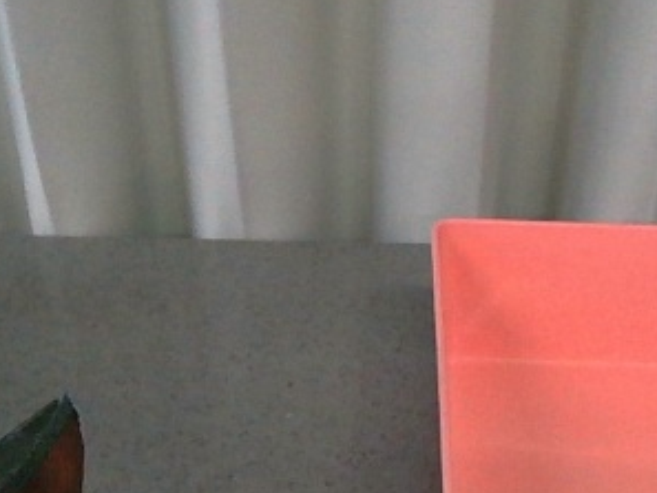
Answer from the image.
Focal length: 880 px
Say the depth of the spot at pixel (456, 177). Measure in centimeters. Return JSON.
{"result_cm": 71.5}
The spot at pixel (54, 206) further away than the spot at pixel (45, 480)? Return JSON.
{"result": true}
Quick one: depth of the spot at pixel (290, 270) in centimeters? Return JSON.
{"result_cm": 71.2}
From the camera, how far is the spot at pixel (21, 255) in centimeters? Return JSON.
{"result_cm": 73.4}
What's the distance to the spot at pixel (228, 9) from the camera position in centimeters? Return JSON.
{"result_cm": 63.9}
Are the camera and the spot at pixel (74, 341) separated by more than 200 centimeters? Return JSON.
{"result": false}
